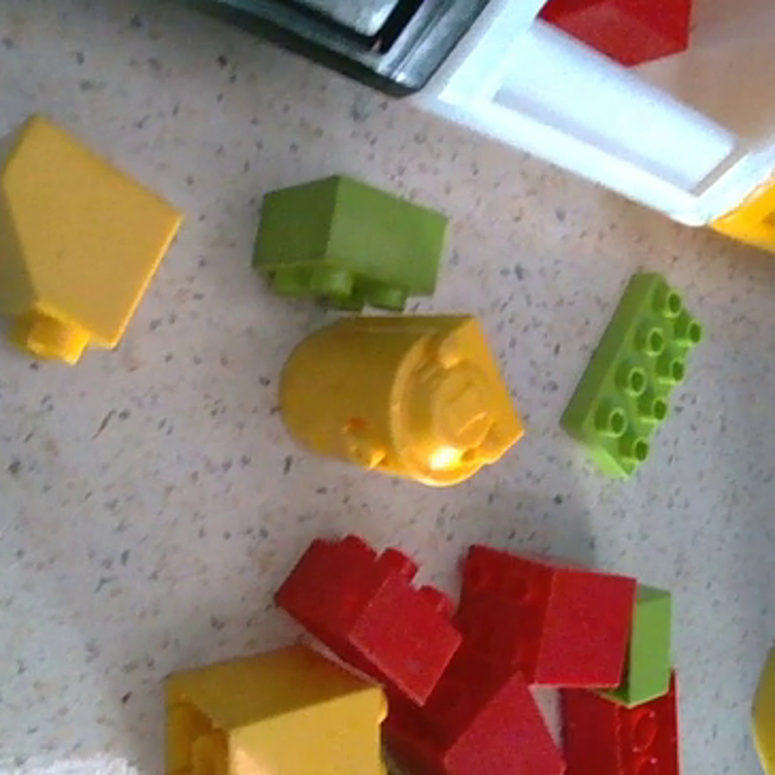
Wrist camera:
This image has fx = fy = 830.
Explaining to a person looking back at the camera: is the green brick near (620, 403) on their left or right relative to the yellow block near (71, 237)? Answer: Left
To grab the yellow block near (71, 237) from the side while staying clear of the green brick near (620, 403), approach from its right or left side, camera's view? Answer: Left
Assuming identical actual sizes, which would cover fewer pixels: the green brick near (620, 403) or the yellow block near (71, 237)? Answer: The green brick
